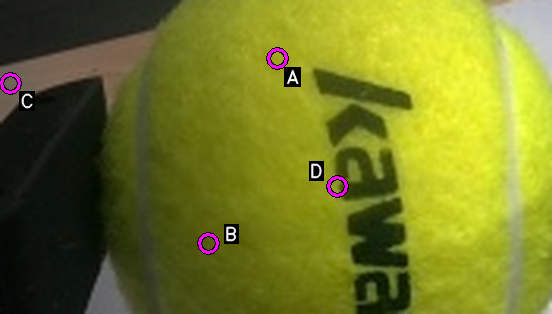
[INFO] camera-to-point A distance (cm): 6.5
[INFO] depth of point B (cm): 6.6
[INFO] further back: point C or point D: point C
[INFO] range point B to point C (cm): 40.7
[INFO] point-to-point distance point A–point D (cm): 1.3
